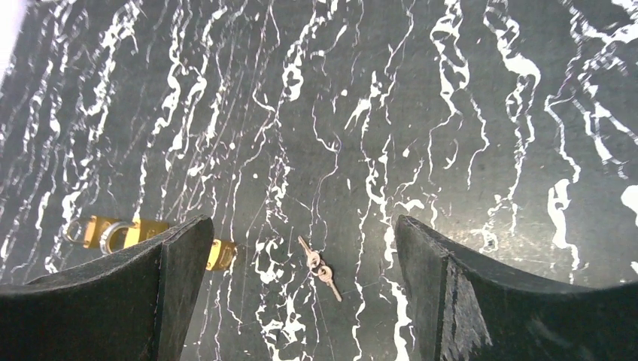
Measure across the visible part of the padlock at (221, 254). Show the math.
Physical size: about 2.8 cm
Endpoints: (217, 269), (225, 241)
Apparent size = sqrt((225 - 217)^2 + (269 - 241)^2) = 29 px
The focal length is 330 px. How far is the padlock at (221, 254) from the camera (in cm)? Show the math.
Distance from the camera = focal length * physical size / apparent size = 330 * 2.8 / 29 = 31.9 cm
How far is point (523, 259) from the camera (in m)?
0.248
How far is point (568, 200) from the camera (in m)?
0.246
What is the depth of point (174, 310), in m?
0.109
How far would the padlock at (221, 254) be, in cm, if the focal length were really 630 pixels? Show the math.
Distance from the camera = focal length * physical size / apparent size = 630 * 2.8 / 29 = 60.8 cm
